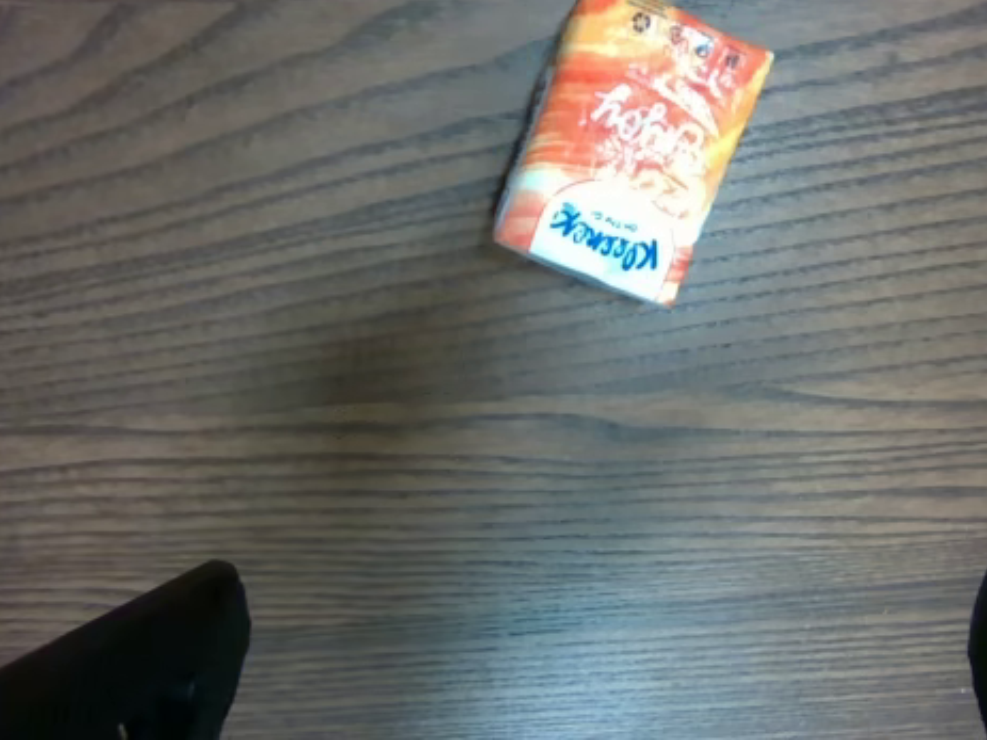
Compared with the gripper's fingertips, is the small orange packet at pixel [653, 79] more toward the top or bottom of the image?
top
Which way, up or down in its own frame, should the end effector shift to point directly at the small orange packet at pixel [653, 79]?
up
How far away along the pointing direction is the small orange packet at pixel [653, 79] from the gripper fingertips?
about 12.1 centimeters
